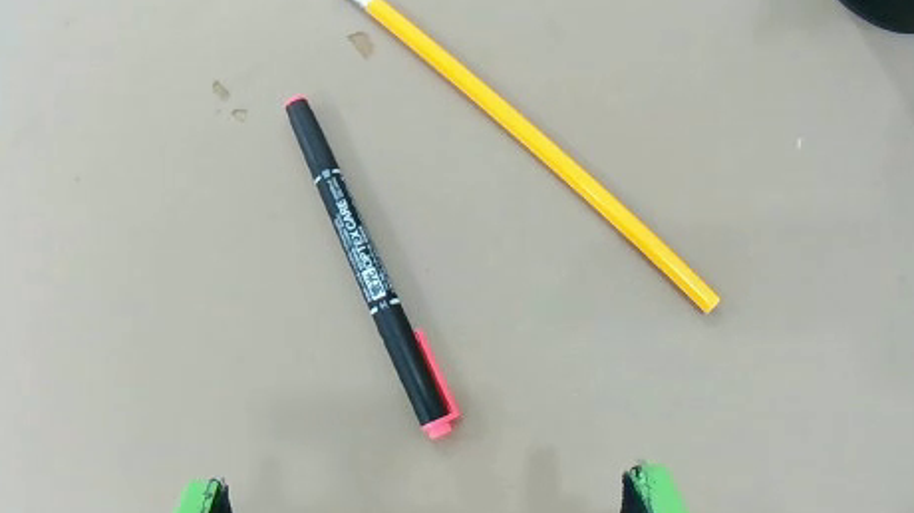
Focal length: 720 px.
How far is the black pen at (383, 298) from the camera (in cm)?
26.0
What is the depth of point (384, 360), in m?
0.252
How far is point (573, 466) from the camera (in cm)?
23.9
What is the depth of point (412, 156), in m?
0.259
